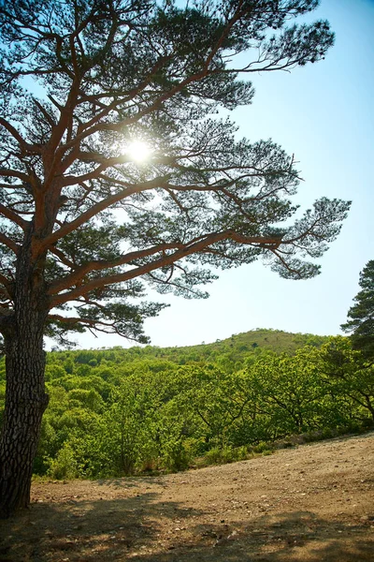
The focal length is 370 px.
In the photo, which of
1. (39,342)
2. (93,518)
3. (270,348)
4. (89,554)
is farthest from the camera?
(270,348)

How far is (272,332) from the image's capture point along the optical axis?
255ft

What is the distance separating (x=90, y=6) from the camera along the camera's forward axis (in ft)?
17.2

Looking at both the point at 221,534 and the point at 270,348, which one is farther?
the point at 270,348

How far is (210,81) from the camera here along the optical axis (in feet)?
20.7

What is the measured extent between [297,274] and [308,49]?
3.94 meters

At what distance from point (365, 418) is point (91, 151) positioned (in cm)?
1092

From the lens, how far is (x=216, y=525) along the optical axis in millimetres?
3863

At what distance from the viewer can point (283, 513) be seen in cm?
408

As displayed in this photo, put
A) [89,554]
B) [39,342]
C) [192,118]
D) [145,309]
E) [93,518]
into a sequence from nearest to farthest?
[89,554] < [93,518] < [39,342] < [192,118] < [145,309]

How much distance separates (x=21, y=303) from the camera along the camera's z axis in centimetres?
546

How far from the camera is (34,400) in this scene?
16.3 ft

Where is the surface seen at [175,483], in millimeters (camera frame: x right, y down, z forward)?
(-215, 3719, 6887)

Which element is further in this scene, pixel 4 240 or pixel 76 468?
pixel 76 468

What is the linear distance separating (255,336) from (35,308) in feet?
244

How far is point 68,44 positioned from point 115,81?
0.80 meters

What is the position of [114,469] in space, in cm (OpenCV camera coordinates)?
(-176, 457, 909)

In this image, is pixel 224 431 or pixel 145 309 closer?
pixel 145 309

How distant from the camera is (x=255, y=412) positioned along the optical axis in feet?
41.1

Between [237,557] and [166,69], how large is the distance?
6218 mm

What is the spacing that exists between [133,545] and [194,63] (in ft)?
20.5

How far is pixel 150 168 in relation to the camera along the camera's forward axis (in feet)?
24.5

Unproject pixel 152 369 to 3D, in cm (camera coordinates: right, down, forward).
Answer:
(-417, 1078, 4575)
